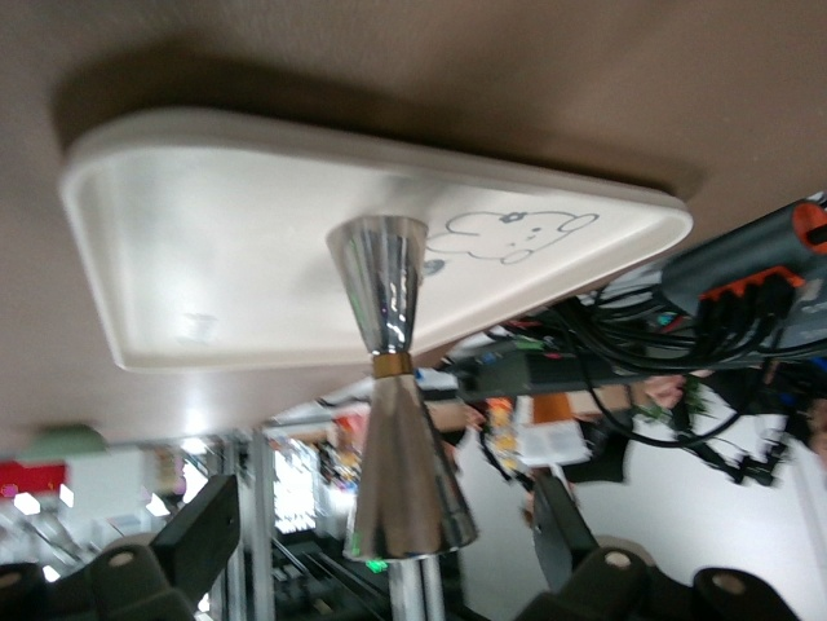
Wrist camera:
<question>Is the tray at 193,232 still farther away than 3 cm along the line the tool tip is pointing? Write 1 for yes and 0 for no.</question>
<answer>0</answer>
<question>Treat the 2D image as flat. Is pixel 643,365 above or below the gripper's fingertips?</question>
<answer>above</answer>
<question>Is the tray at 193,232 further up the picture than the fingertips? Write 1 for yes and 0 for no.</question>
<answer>1</answer>
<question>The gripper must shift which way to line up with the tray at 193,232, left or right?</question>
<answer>left</answer>
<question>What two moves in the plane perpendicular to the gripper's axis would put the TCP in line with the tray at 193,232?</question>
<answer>6.8 cm to the left; 9.0 cm up</answer>
